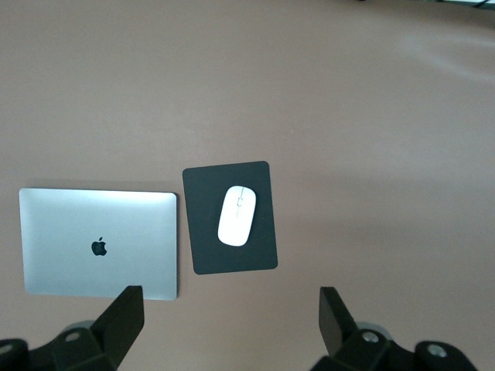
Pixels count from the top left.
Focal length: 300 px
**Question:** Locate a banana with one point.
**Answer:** not in view

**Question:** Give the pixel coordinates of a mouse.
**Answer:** (237,216)

